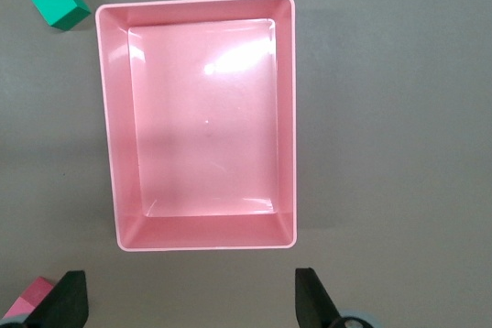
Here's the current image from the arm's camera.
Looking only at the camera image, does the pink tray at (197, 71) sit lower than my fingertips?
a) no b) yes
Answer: a) no
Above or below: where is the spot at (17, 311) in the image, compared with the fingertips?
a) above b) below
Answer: b) below
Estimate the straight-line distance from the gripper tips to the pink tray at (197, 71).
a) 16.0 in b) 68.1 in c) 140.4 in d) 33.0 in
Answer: a) 16.0 in
